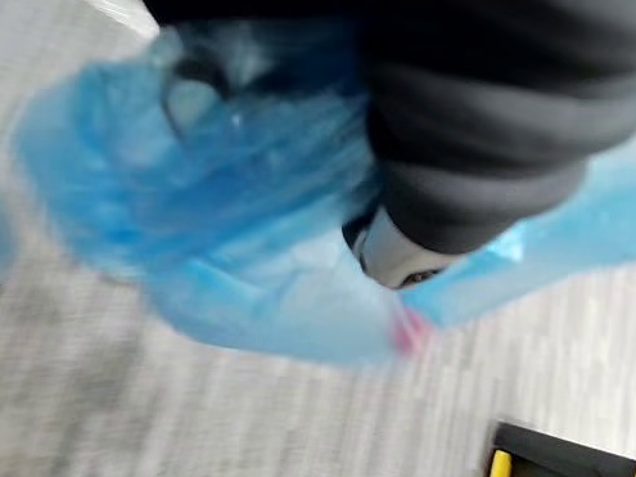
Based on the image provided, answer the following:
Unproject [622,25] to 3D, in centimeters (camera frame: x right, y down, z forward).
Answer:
(3.3, -2.3, 4.1)

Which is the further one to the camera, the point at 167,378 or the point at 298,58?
the point at 167,378

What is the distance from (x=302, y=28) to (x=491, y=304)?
132 millimetres

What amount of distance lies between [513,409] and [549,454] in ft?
0.689

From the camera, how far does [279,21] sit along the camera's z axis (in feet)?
0.235

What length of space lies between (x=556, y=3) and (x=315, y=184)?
6.0 centimetres

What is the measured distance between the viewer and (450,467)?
1.071 metres

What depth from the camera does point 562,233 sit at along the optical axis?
11.9cm

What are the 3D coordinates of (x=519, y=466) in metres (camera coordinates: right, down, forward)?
(0.611, 0.687, 1.148)

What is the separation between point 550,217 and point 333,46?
0.083 meters

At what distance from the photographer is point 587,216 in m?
0.111

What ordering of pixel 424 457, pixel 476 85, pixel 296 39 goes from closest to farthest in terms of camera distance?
pixel 476 85, pixel 296 39, pixel 424 457

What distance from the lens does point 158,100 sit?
88 millimetres

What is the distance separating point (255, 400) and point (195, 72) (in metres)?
0.762

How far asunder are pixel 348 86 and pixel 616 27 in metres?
0.047

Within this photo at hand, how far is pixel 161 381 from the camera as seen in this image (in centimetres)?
65.6

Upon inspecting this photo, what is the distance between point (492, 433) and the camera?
1.215 metres

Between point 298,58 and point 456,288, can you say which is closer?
point 298,58

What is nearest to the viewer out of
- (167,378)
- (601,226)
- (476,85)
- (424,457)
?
(476,85)

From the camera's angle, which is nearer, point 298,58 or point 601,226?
point 298,58

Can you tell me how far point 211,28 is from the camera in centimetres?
7.6

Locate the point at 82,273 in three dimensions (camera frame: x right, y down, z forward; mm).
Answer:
(-342, 51, 585)

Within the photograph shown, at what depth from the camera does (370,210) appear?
0.099 meters
